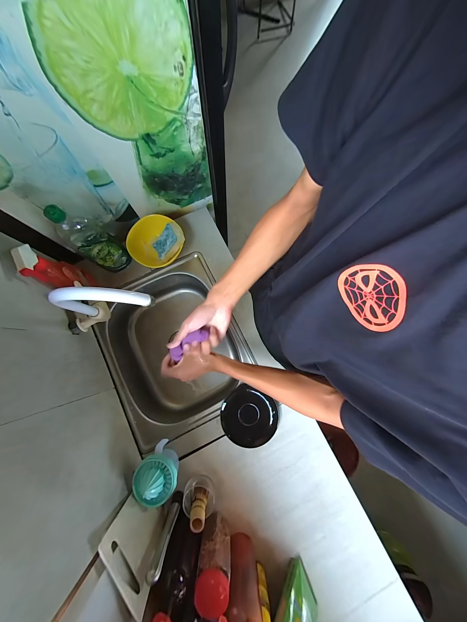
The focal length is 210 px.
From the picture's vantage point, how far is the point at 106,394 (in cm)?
55.8

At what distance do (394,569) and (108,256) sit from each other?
3.634 ft

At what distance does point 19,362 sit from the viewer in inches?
14.73

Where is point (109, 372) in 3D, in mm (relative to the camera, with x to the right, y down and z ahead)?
(-361, 180, 611)

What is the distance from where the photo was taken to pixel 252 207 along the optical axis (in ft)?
5.452

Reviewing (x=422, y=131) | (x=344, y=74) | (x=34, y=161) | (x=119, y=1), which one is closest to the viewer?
(x=422, y=131)

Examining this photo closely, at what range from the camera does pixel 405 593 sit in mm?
527

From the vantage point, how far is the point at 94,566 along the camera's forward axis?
1.106 feet

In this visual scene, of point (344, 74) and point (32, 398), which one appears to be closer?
point (344, 74)

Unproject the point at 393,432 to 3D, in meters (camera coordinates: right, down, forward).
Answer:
(0.179, 0.137, 0.235)

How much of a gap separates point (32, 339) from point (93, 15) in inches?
20.81

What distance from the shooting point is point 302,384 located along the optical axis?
1.335 ft

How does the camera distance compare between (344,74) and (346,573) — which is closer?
(344,74)

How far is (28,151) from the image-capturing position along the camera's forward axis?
39.1 centimetres

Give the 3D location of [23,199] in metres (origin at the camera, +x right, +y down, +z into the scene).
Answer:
(-0.468, -0.250, 0.467)

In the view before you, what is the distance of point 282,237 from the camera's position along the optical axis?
16.19 inches

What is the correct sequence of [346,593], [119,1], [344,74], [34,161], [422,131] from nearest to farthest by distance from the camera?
[422,131] → [344,74] → [119,1] → [34,161] → [346,593]

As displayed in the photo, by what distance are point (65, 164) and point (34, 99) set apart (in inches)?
4.37

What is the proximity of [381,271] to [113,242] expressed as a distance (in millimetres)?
608

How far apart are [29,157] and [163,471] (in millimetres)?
707

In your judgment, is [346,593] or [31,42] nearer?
[31,42]

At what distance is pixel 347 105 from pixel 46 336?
62.8cm

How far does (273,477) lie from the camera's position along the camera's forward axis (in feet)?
1.866
